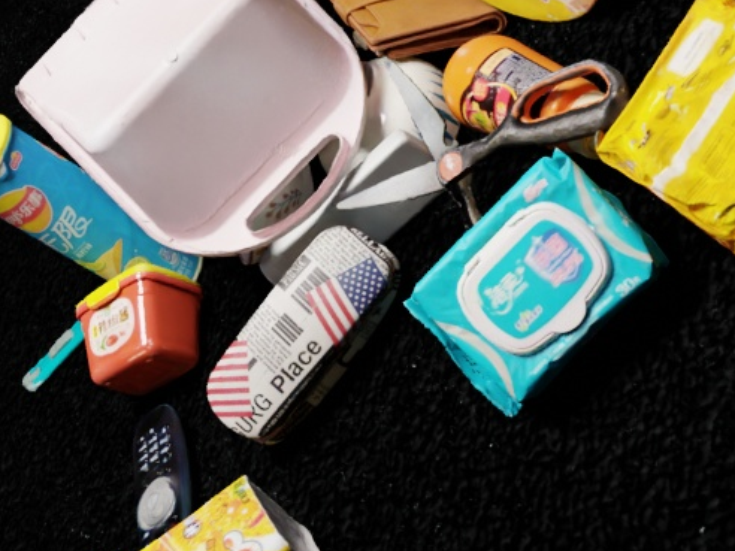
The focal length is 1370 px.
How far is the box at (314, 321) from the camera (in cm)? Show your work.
Endpoints: (376, 241), (232, 432)
True span ≈ 16.2 cm
Span in pixels = sqrt((376 - 232)^2 + (432 - 241)^2) = 239 px
Distance = focal length * true span / span in pixels = 1370 * 16.2 / 239 = 92.9 cm
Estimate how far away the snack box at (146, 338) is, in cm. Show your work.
Endpoints: (138, 266), (138, 395)
True span ≈ 10.3 cm
Span in pixels = 395 - 266 = 129 px
Distance = focal length * true span / span in pixels = 1370 * 10.3 / 129 = 109.4 cm
